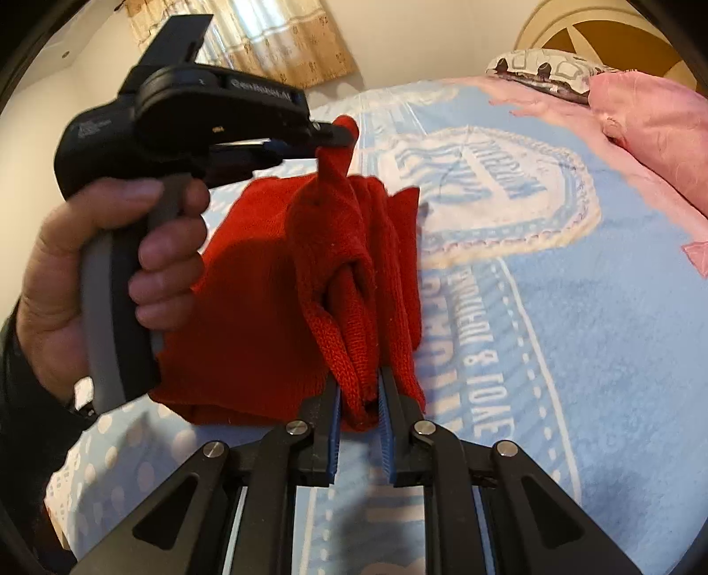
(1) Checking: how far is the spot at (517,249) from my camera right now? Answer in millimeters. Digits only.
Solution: 176
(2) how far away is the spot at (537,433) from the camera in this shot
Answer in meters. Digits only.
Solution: 0.091
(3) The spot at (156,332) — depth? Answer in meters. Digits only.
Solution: 0.110
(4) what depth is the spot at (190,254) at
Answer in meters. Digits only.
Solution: 0.116
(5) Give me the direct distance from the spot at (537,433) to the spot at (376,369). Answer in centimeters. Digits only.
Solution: 8.2
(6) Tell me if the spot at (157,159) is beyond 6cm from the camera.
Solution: Yes
